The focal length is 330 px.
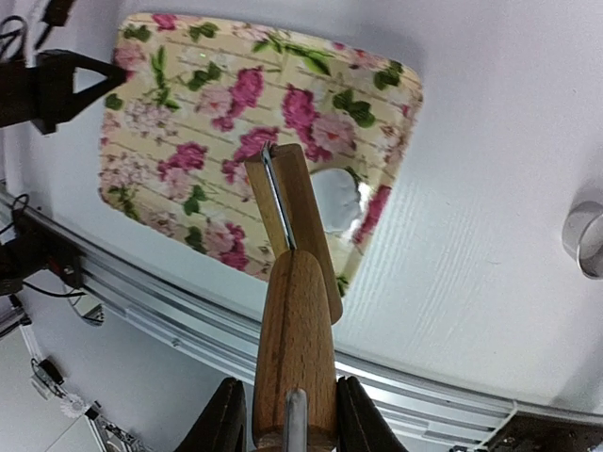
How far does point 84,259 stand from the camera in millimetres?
391

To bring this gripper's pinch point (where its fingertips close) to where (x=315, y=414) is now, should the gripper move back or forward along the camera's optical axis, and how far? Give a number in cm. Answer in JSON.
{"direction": "back", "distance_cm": 1.9}

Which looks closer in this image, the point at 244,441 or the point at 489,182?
the point at 244,441

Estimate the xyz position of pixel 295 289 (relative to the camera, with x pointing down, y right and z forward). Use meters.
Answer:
(0.023, 0.000, 0.118)

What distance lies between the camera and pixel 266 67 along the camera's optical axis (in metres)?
0.245

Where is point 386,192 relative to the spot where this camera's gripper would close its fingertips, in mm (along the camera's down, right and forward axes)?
(-78, 71, 157)

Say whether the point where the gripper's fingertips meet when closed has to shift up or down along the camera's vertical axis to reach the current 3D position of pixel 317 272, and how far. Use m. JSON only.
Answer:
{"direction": "up", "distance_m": 0.033}

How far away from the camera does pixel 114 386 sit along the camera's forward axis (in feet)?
1.624

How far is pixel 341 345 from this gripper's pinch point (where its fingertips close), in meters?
0.240

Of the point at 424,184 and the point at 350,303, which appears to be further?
the point at 350,303

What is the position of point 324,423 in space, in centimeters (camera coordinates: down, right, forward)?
(5.1, 0.8, 7.4)

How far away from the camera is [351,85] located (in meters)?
0.231

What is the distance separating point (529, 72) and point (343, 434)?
0.875 feet

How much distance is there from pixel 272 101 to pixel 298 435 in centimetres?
24.2

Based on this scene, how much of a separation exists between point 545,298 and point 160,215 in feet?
1.305

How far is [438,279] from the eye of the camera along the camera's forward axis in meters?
0.264

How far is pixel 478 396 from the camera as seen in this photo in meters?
0.288

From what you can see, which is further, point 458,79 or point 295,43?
point 295,43

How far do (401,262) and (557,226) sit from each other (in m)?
0.146

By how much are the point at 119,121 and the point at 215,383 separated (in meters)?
0.341

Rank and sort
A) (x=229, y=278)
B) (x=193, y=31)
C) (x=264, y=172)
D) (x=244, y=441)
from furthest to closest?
(x=229, y=278), (x=193, y=31), (x=264, y=172), (x=244, y=441)

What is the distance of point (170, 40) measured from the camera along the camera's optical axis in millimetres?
259

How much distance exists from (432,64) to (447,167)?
3.17 inches

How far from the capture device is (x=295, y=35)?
0.229 metres

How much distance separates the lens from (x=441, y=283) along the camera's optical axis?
0.265 m

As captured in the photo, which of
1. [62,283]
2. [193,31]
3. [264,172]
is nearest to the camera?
[264,172]

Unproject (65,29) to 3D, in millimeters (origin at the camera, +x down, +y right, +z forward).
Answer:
(-251, -291, 287)
